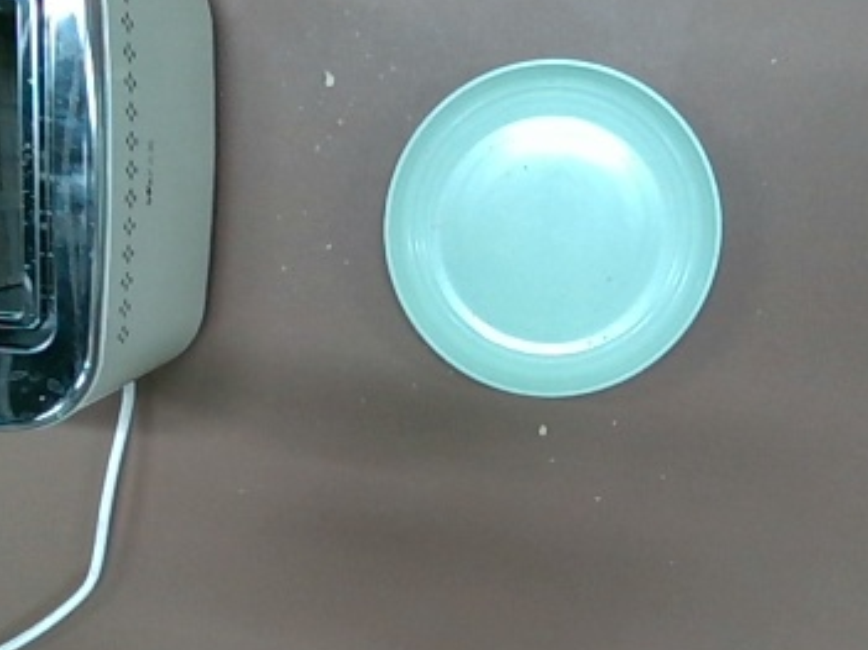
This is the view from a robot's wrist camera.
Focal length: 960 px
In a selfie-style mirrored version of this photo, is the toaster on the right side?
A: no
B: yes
B
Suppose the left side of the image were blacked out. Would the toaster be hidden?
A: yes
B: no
A
